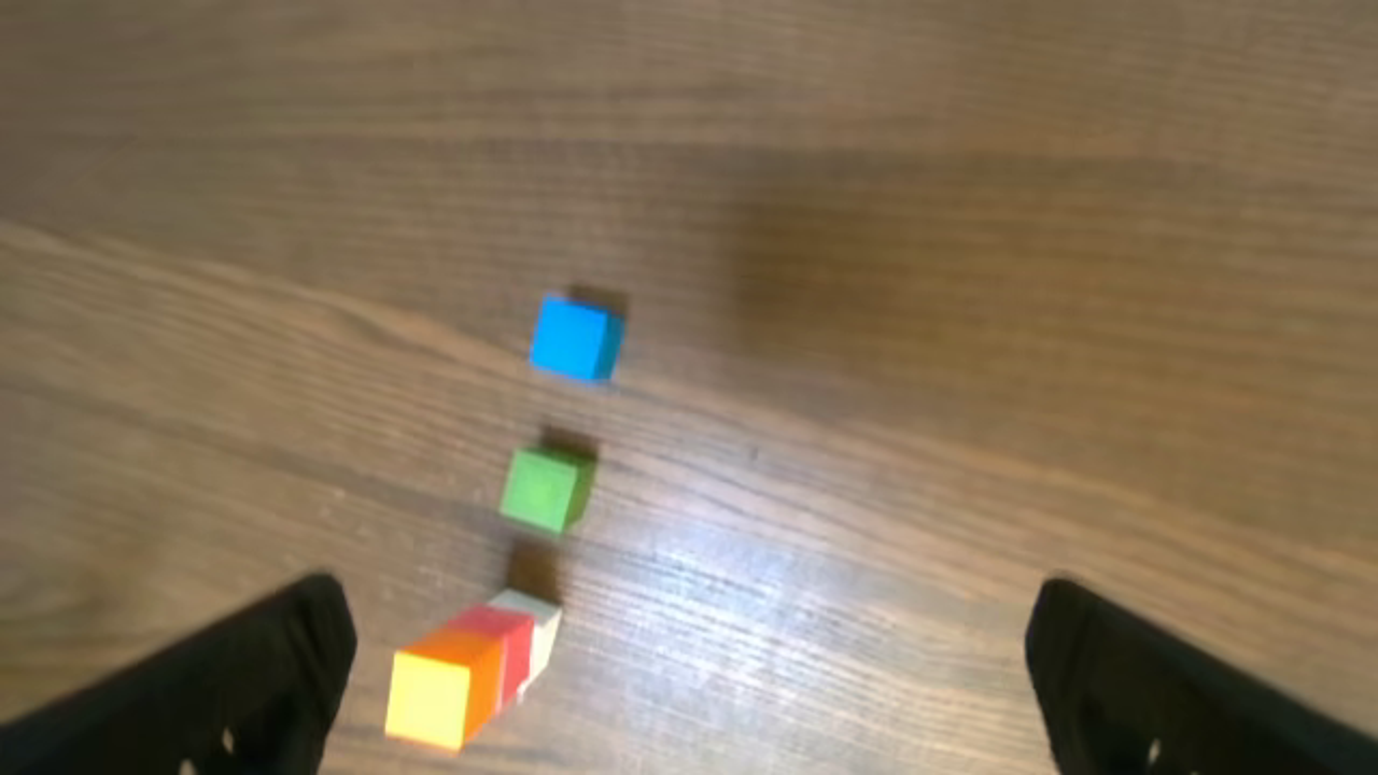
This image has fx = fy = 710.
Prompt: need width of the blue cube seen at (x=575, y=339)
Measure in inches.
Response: Something like 1.4 in.

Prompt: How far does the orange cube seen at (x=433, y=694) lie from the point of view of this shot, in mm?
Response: 224 mm from the camera.

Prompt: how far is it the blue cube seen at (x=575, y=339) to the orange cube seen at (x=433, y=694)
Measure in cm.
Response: My estimate is 13.5 cm.

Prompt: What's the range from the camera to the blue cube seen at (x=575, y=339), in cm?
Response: I'd estimate 27.9 cm.

